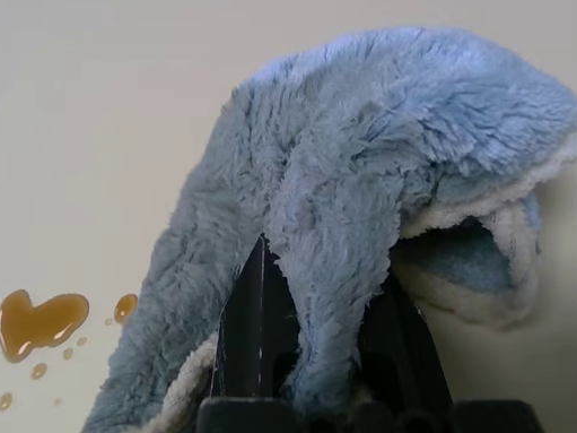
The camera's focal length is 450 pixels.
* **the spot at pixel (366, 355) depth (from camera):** 8 cm.
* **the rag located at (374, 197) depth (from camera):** 9 cm.
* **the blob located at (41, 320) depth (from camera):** 15 cm.
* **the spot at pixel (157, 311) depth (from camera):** 11 cm.
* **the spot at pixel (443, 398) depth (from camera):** 7 cm.
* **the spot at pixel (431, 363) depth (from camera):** 8 cm.
